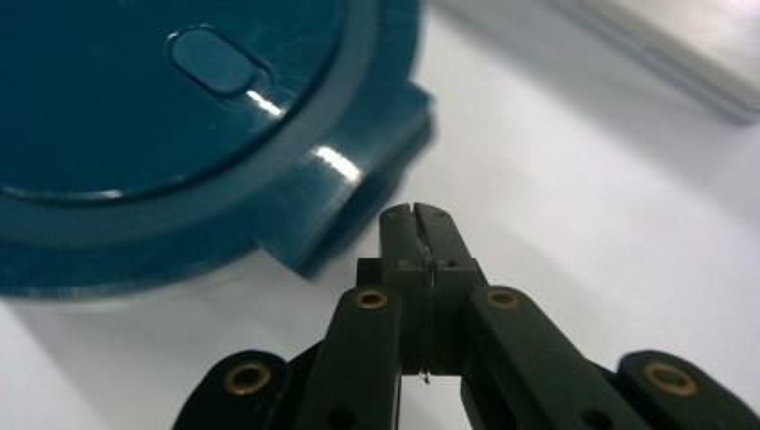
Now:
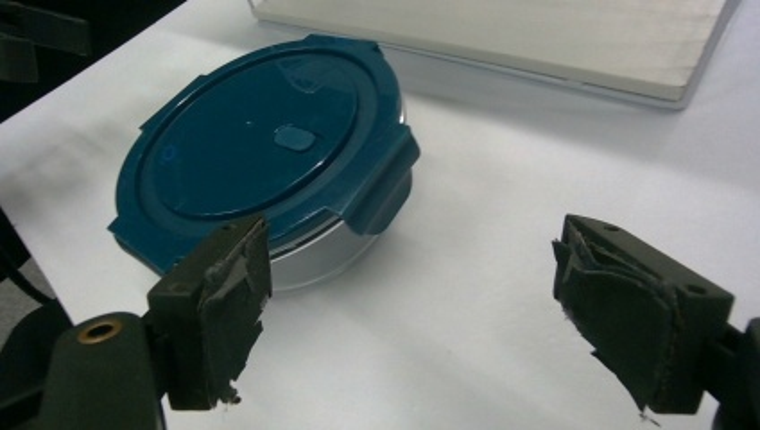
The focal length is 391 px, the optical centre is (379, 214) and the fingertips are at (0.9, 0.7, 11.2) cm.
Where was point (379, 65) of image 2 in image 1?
out of view
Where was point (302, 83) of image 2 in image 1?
out of view
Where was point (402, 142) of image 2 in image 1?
[413, 127]
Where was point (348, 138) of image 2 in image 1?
[316, 90]
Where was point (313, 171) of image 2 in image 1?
[243, 146]
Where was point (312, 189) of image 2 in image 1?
[237, 187]
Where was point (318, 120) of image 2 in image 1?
[263, 34]
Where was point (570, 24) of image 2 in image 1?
out of view
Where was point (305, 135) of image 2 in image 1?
[234, 59]
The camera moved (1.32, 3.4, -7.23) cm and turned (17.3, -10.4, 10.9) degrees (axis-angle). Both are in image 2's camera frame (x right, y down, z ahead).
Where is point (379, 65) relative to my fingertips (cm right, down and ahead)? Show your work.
In image 1: out of view, so can't triangulate
Estimated depth ≈ 19.1 cm
Right of the camera = (x - centre x) · depth / focal length = (379 - 379) · 19.1 / 391 = 0.0 cm
Down from the camera = (y - centre y) · depth / focal length = (65 - 214) · 19.1 / 391 = -7.3 cm
From the fingertips = (right, down, depth) - fingertips = (0.0, -7.3, 19.1) - (0.9, 0.7, 11.2) = (-0.9, -8.0, 7.9) cm
If I closed now, would that point be between the fingertips? no
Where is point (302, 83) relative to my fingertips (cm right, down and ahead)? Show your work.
In image 1: out of view, so can't triangulate
Estimated depth ≈ 19.8 cm
Right of the camera = (x - centre x) · depth / focal length = (302 - 379) · 19.8 / 391 = -3.9 cm
Down from the camera = (y - centre y) · depth / focal length = (83 - 214) · 19.8 / 391 = -6.6 cm
From the fingertips = (right, down, depth) - fingertips = (-3.9, -6.6, 19.8) - (0.9, 0.7, 11.2) = (-4.8, -7.3, 8.6) cm
If I closed now, would that point be between the fingertips? no
